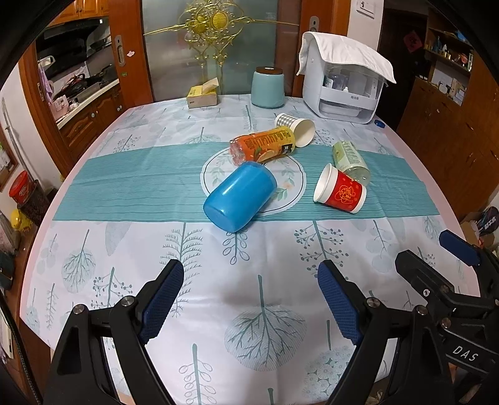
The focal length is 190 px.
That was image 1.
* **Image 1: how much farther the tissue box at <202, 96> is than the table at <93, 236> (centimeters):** 27
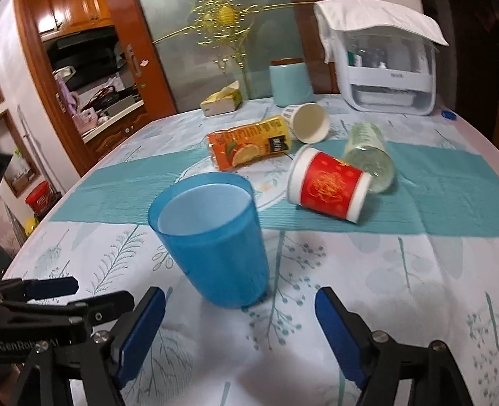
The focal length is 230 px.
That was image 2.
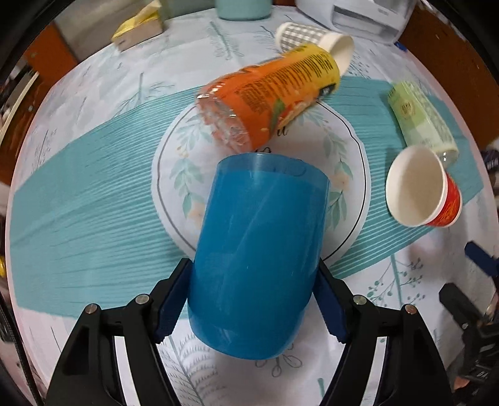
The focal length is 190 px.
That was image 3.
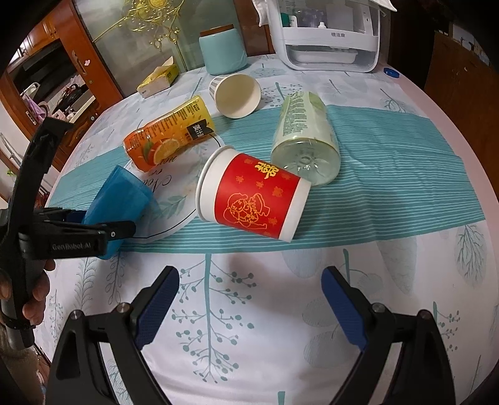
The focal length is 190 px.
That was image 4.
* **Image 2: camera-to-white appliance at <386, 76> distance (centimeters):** 39
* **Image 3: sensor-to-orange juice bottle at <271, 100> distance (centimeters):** 11
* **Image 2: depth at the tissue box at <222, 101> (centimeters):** 63
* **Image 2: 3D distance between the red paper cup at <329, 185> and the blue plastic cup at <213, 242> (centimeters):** 13
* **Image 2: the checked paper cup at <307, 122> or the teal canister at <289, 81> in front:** checked paper cup
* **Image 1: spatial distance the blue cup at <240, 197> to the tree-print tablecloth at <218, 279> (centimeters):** 11
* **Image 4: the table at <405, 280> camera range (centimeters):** 13
